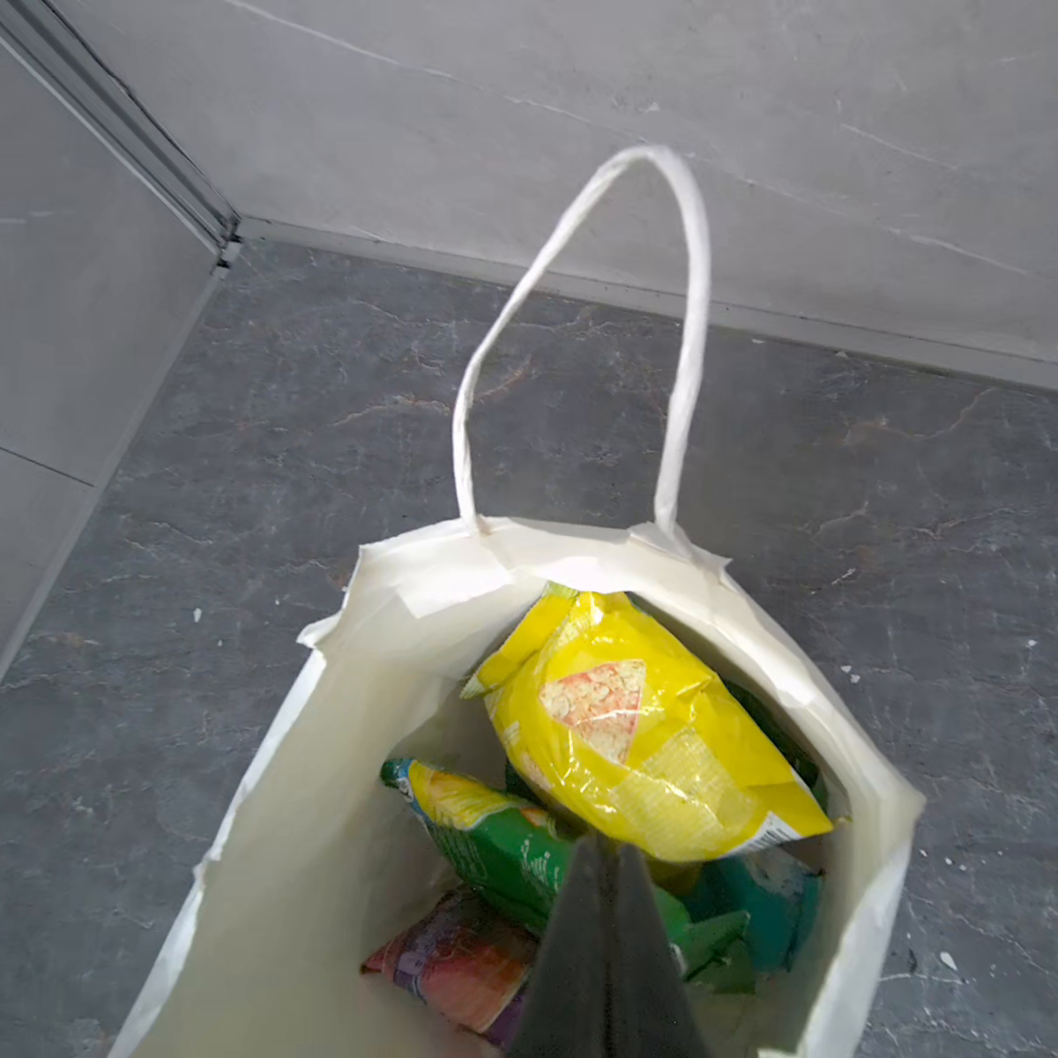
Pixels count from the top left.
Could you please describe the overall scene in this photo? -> An open white bag with a looped handle stands on a dark grey, marble-patterned floor beside lighter grey walls. Inside it are several colourful, shiny packets, including yellow, green and reddish-purple ones. The dark tips of a gripper reach in from the bottom edge of the photo.
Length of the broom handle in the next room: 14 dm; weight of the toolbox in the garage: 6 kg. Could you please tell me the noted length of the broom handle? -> 14 dm
width of the object @ (626, 733) (millimetres)? -> Best guess: 75 millimeters.
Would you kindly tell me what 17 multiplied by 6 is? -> 102
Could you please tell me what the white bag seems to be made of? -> It looks like paper.
